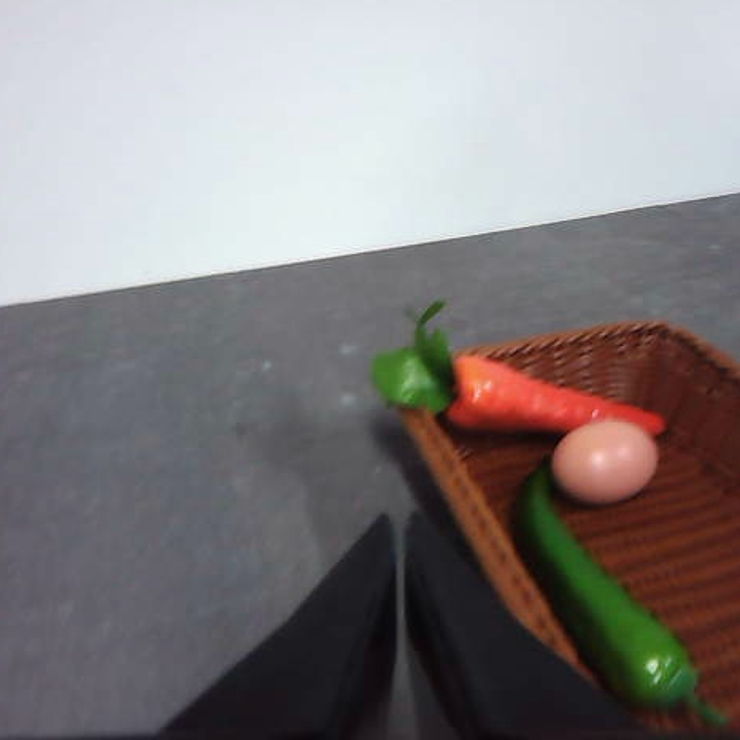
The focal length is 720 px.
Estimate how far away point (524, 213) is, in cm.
81.8
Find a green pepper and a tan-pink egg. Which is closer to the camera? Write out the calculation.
Green pepper: pixel (628, 645), depth ≈ 28.3 cm
Tan-pink egg: pixel (605, 461), depth ≈ 37.6 cm
Comparison: 28.3 < 37.6
Answer: green pepper
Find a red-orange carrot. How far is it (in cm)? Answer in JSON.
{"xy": [501, 397], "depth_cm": 40.0}
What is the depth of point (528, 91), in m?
0.75
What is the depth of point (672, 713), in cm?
28.3
